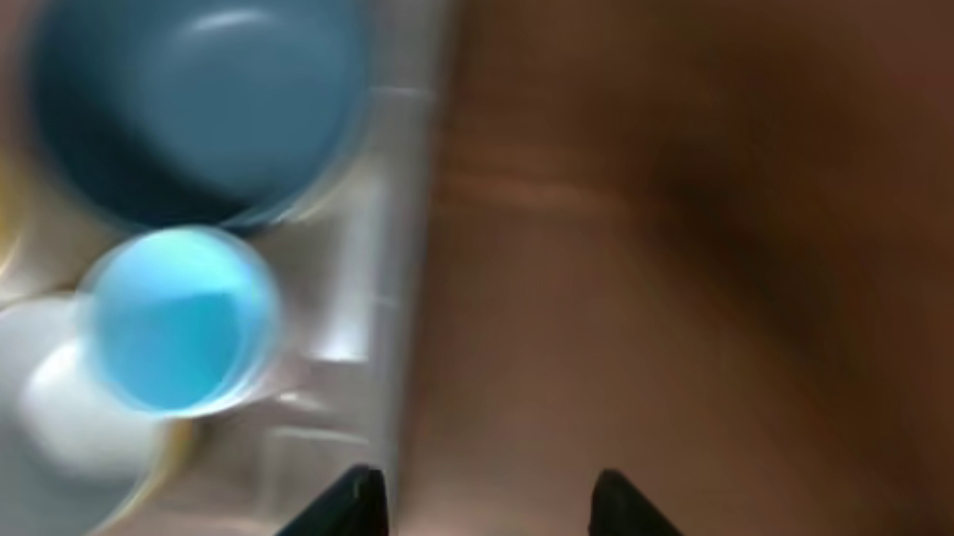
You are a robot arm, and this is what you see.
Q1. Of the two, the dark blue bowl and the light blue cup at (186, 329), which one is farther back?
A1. the dark blue bowl

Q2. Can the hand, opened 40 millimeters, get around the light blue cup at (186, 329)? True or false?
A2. false

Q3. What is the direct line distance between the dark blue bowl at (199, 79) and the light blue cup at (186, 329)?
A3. 165 millimeters

